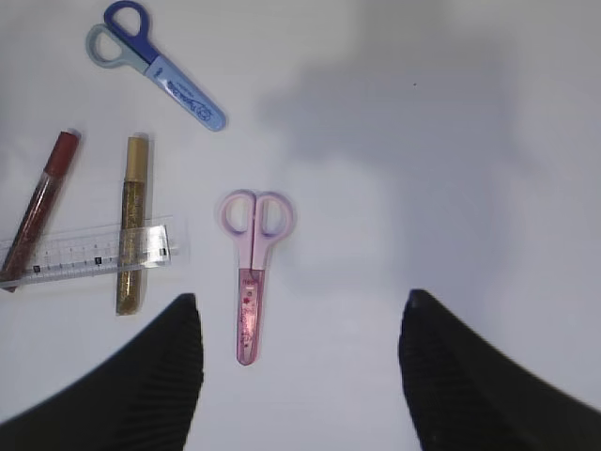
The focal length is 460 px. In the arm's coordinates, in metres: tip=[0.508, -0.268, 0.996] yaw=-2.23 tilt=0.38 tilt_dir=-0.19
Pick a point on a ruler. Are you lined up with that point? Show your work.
Ruler: at (85, 252)
Where the gripper would land: (344, 218)
Gap right in the picture ≈ -0.190 m
Gap up in the picture ≈ -0.026 m
Picture right, in the arm's axes = (cos(yaw), sin(yaw)) = (cos(-2.23), sin(-2.23)) = (-0.612, -0.790)
Picture up, in the arm's axes = (-sin(yaw), cos(yaw)) = (0.790, -0.612)
Move = gap right · picture right + gap up · picture up = -0.190 · (-0.612, -0.790) + (-0.026) · (0.790, -0.612) = (0.096, 0.166) m
New position = tip + move = (0.508, -0.268) + (0.096, 0.166) = (0.604, -0.102) m
Length of the move = √(0.096² + 0.166²) = 0.192 m
Lined up (within 0.02 m)? 0.192 ≥ 0.02, so no
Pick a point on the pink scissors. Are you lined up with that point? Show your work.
Pink scissors: at (252, 272)
Where the gripper would land: (344, 218)
Gap right in the picture ≈ -0.065 m
Gap up in the picture ≈ -0.039 m
Picture right, in the arm's axes = (cos(yaw), sin(yaw)) = (cos(-2.23), sin(-2.23)) = (-0.612, -0.790)
Picture up, in the arm's axes = (-sin(yaw), cos(yaw)) = (0.790, -0.612)
Move = gap right · picture right + gap up · picture up = -0.065 · (-0.612, -0.790) + (-0.039) · (0.790, -0.612) = (0.009, 0.075) m
New position = tip + move = (0.508, -0.268) + (0.009, 0.075) = (0.517, -0.193) m
Length of the move = √(0.009² + 0.075²) = 0.076 m
Lined up (within 0.02 m)? 0.076 ≥ 0.02, so no
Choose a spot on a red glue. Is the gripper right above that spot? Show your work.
Red glue: at (42, 201)
Where the gripper would land: (344, 218)
Gap right in the picture ≈ -0.225 m
Gap up in the picture ≈ 0.011 m
Picture right, in the arm's axes = (cos(yaw), sin(yaw)) = (cos(-2.23), sin(-2.23)) = (-0.612, -0.790)
Picture up, in the arm's axes = (-sin(yaw), cos(yaw)) = (0.790, -0.612)
Move = gap right · picture right + gap up · picture up = -0.225 · (-0.612, -0.790) + 0.011 · (0.790, -0.612) = (0.146, 0.171) m
New position = tip + move = (0.508, -0.268) + (0.146, 0.171) = (0.654, -0.097) m
Length of the move = √(0.146² + 0.171²) = 0.225 m
Lined up (within 0.02 m)? 0.225 ≥ 0.02, so no
